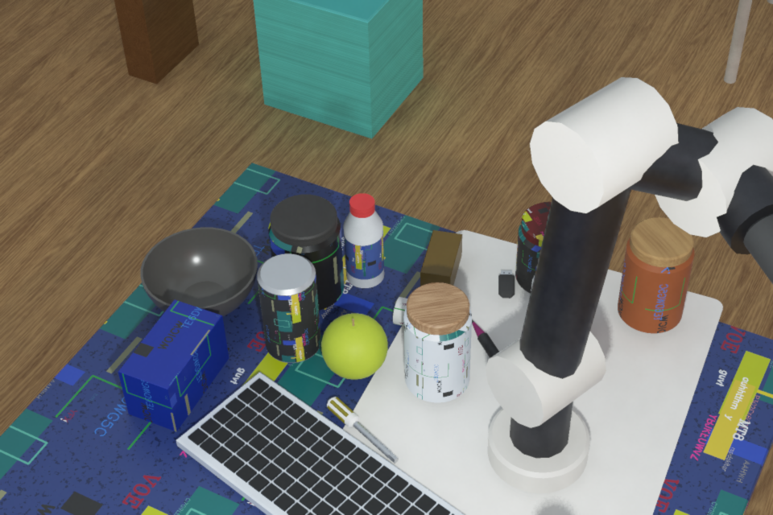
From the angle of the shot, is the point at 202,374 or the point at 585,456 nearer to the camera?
the point at 585,456

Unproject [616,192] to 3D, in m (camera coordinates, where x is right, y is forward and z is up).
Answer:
(0.187, 1.065, 0.053)

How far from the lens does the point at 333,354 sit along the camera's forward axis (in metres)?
1.475

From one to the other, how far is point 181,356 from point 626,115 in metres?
0.617

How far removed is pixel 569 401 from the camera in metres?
1.317

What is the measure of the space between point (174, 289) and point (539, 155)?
0.669 m

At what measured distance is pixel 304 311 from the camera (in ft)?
4.856

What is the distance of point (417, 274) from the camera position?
5.372ft

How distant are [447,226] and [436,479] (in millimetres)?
1434

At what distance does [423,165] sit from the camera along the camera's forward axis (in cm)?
295.7

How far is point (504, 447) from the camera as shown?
1.396 metres

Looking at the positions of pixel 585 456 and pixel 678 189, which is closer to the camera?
pixel 678 189

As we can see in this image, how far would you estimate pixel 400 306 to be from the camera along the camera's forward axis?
155.3 cm

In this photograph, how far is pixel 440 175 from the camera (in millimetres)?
2932

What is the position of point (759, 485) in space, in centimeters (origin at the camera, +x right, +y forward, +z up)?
(66.0, 231.3, -40.4)

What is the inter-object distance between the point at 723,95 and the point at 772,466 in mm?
1093

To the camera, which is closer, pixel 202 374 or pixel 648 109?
pixel 648 109
